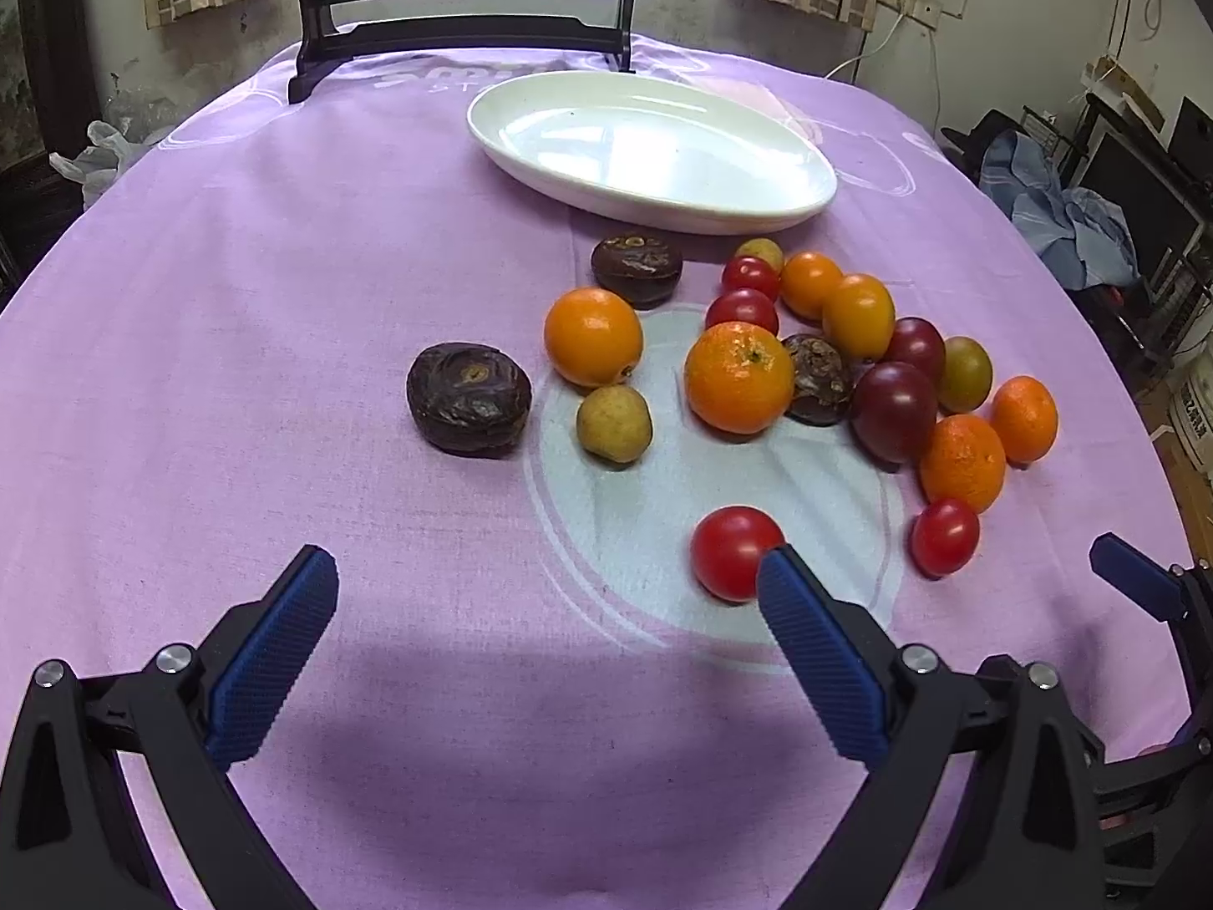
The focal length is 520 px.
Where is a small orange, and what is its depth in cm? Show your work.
Position in the image: (737, 368)
Edge pixels: (739, 322), (739, 434)
Span in pixels = 434 - 322 = 112 px
Physical span ≈ 4.1 cm
Depth = focal length × physical span / span in pixels = 520 × 4.1 / 112 = 19.0 cm
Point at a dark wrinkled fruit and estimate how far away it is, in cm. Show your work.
Position in the image: (468, 395)
Edge pixels: (407, 398), (531, 398)
Span in pixels = 531 - 407 = 124 px
Physical span ≈ 4.3 cm
Depth = focal length × physical span / span in pixels = 520 × 4.3 / 124 = 18.0 cm
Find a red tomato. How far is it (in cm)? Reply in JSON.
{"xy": [728, 546], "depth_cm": 14.2}
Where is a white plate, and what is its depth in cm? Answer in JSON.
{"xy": [626, 146], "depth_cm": 33.7}
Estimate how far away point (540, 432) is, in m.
0.190
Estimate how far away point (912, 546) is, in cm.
16.3
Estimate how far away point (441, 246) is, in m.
0.256
